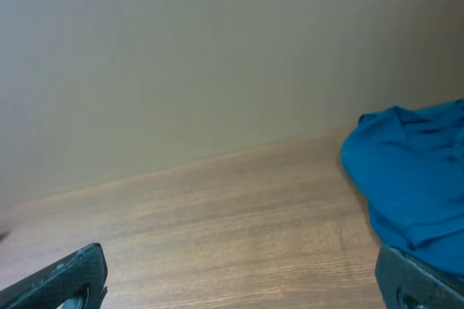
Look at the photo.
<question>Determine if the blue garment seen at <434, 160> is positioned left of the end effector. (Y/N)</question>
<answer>N</answer>
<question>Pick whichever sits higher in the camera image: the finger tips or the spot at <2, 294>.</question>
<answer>the finger tips</answer>
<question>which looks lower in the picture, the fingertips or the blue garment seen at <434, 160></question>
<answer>the fingertips</answer>
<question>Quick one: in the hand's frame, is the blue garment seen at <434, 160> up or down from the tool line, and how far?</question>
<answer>3.7 inches down</answer>
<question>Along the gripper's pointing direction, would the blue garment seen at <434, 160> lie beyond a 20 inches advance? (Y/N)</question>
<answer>N</answer>
